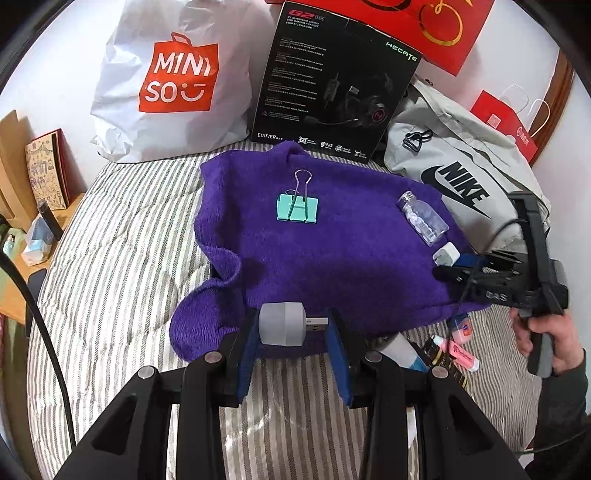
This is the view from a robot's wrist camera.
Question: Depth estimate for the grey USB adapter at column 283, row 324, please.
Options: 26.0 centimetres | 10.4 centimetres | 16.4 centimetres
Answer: 10.4 centimetres

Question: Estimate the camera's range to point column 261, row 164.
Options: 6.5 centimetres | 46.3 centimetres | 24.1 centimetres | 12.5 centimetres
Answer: 24.1 centimetres

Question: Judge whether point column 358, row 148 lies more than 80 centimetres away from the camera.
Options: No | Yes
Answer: No

